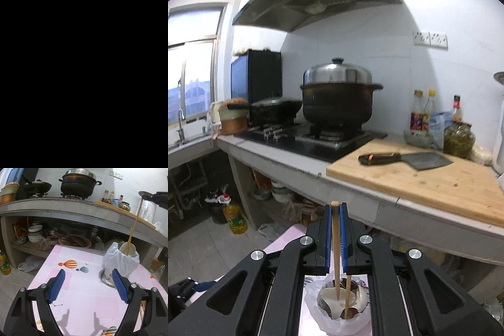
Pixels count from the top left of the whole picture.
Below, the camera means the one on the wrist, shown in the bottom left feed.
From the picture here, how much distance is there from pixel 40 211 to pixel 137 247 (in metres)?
0.85

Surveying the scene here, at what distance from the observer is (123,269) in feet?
0.83

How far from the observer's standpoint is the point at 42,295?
5.9 centimetres

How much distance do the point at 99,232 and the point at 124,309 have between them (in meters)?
0.78

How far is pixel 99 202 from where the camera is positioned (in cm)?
33.0

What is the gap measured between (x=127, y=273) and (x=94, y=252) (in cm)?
28.2

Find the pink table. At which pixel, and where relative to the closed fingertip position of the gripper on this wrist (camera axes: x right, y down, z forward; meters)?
(83, 292), offset (-0.013, 0.122, 0.146)

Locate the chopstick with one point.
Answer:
(135,222)

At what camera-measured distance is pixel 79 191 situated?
447 mm

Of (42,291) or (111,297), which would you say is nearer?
(42,291)

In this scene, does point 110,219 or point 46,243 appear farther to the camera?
point 46,243

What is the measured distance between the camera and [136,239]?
2.237 feet

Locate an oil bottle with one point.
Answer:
(3,263)

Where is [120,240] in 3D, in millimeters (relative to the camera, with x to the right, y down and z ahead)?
(309, -94, 617)

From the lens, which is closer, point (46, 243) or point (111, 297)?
point (111, 297)

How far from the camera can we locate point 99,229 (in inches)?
33.76

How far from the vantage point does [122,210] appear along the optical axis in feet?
1.11

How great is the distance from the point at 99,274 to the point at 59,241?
41.3cm

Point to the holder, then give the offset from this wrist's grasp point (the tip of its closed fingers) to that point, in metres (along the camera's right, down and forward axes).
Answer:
[120, 261], offset (0.119, 0.001, 0.121)

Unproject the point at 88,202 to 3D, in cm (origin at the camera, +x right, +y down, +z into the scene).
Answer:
(2.0, -23.9, 32.8)

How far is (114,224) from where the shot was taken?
0.37m
